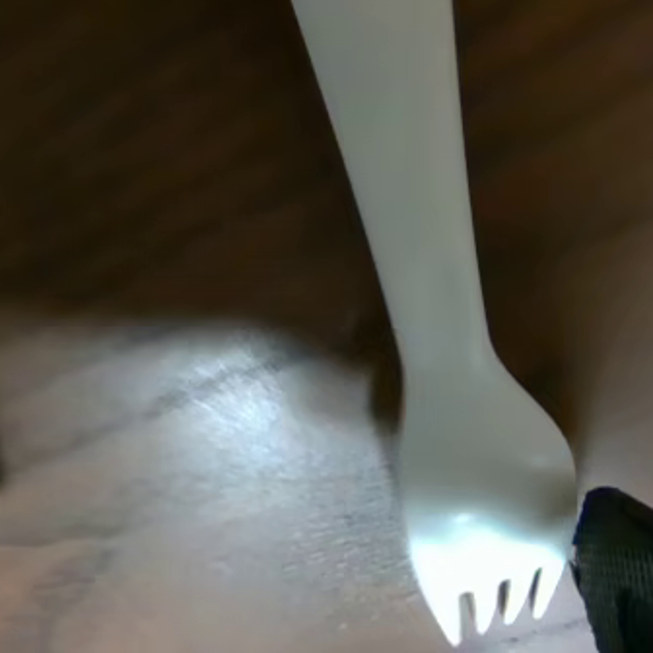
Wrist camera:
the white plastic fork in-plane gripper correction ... 0.031 metres right; 0.010 metres up.
